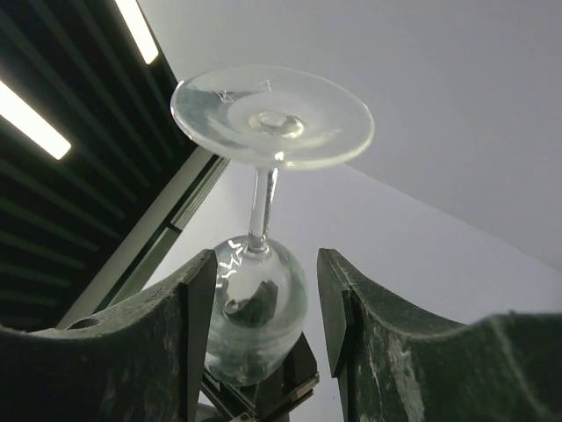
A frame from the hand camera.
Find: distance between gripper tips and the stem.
About 0.022 metres.
